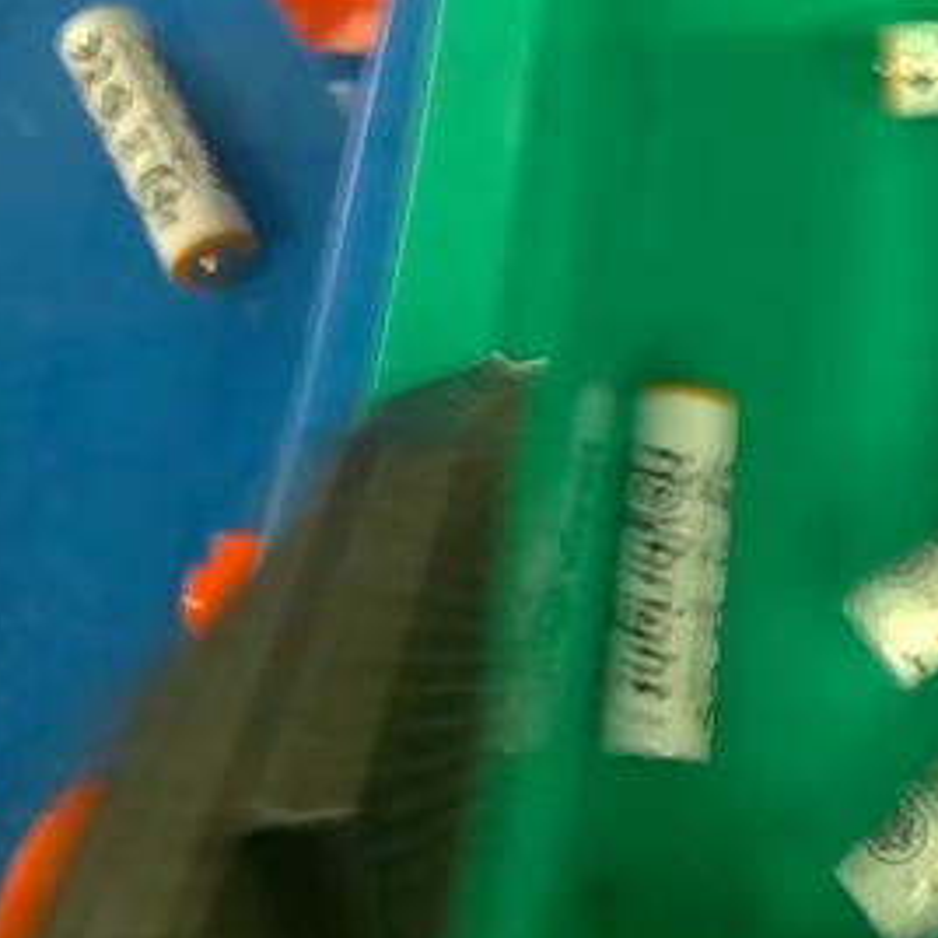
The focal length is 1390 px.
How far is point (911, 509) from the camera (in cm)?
19.6
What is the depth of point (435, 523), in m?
0.075
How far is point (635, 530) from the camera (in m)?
0.188
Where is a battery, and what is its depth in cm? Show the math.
Pixel: (194, 218)
Opposite edges: (115, 166), (194, 126)
Apparent size = √((194 − 115)² + (166 − 126)²) = 89 px
Real size ≈ 1.4 cm
Depth = focal length × real size ÷ apparent size = 1390 × 1.4 ÷ 89 = 21.9 cm
